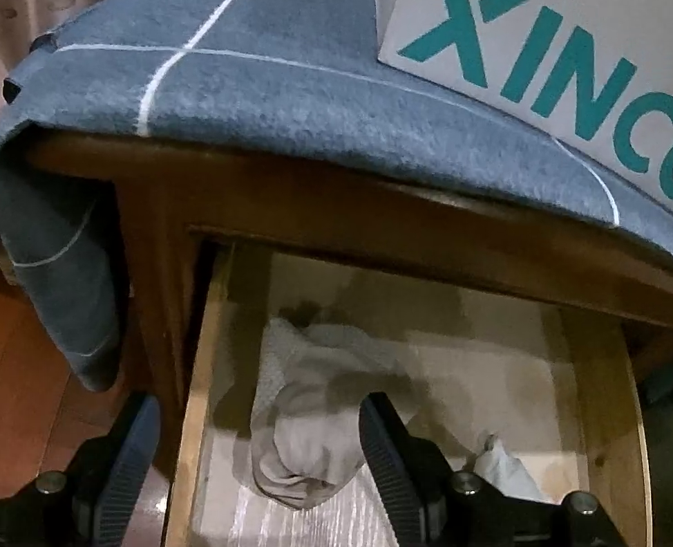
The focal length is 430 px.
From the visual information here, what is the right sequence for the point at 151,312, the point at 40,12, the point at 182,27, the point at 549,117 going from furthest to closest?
the point at 40,12
the point at 151,312
the point at 549,117
the point at 182,27

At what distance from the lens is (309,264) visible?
1.151 ft

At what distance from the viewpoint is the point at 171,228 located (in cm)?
17.3

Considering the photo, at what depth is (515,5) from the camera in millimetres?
104

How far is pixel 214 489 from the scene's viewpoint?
0.23 meters

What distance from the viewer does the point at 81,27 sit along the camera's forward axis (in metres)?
0.10

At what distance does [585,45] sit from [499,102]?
0.130 ft

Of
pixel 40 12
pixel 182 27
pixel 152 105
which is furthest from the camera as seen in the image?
pixel 40 12

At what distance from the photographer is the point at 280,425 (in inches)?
8.71

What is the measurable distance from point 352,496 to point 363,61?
25.4cm

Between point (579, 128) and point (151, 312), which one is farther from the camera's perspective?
point (151, 312)

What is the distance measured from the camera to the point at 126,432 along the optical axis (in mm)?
86

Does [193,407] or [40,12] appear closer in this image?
[193,407]

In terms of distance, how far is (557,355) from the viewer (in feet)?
1.26

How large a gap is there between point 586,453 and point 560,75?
355 mm

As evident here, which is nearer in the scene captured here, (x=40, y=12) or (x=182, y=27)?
(x=182, y=27)

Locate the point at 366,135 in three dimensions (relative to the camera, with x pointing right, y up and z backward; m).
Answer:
(0.007, 0.030, -0.090)

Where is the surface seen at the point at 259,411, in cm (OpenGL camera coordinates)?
(-4.9, -9.1, -26.7)

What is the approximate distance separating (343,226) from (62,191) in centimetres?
11.1

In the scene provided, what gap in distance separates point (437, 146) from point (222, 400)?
0.23 m

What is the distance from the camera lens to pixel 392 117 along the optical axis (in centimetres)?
9.4

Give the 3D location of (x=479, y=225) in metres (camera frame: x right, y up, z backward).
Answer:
(0.044, 0.014, -0.125)

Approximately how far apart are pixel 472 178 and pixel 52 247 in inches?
6.03
